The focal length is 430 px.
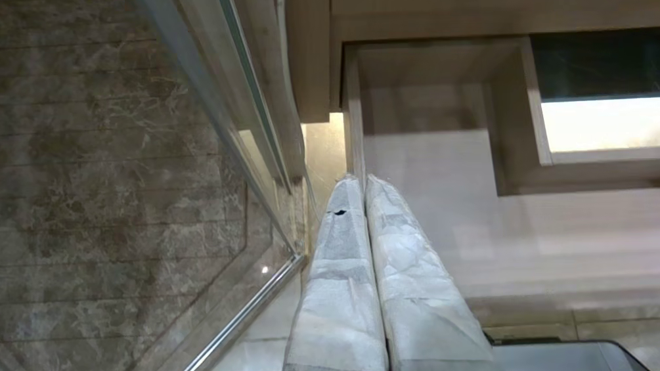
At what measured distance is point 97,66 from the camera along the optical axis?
1036 mm

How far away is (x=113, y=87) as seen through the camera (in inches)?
40.05

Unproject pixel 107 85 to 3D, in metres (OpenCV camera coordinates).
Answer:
(-0.532, -0.239, 1.020)

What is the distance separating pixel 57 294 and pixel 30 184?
0.263 metres

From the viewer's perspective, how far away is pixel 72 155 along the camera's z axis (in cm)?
96.6

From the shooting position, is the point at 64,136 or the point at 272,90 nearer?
the point at 272,90

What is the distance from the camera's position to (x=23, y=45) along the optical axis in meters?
1.063

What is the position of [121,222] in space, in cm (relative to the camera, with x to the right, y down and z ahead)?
(-45.3, 8.1, 91.0)

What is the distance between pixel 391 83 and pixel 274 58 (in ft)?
0.912

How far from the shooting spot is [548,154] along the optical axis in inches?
22.75

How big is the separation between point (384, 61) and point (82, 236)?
72.4 cm

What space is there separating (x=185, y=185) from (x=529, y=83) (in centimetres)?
70.1

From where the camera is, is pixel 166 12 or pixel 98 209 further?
pixel 98 209

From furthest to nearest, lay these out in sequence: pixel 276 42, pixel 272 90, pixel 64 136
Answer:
pixel 64 136 → pixel 272 90 → pixel 276 42

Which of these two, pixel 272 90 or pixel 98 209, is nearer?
pixel 272 90

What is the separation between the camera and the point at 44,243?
2.944 feet

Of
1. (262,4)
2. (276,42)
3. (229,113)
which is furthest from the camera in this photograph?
(276,42)

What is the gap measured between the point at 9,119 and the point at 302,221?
0.741 m

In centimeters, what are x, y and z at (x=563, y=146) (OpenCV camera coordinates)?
(39.0, -6.6, 72.3)

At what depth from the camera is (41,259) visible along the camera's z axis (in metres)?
0.886

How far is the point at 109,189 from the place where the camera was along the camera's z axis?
938 millimetres

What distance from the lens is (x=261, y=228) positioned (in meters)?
0.914

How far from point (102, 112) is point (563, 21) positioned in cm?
94.0
